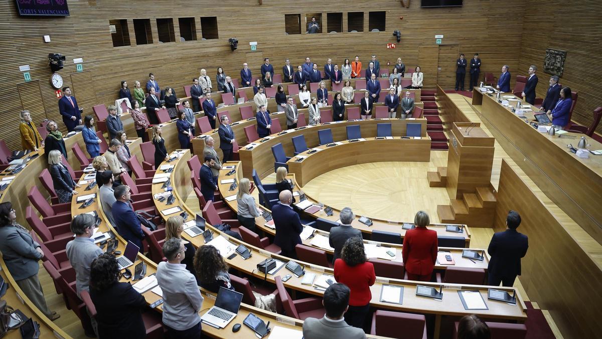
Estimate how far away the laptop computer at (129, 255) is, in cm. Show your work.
Endpoints: (136, 245), (119, 269)
Actual span ≈ 33.6 cm
Span in the image = √((136 − 119)² + (269 − 245)²) = 29 px
Focal length ≈ 400 px
Depth = focal length × actual span ÷ span in the image = 400 × 33.6 ÷ 29 = 463.4 cm
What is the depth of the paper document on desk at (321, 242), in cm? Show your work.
Endpoints: (309, 242), (333, 249)
Actual span ≈ 35.0 cm
Span in the image = √((333 − 309)² + (249 − 242)²) = 25 px
Depth = focal length × actual span ÷ span in the image = 400 × 35.0 ÷ 25 = 560.0 cm
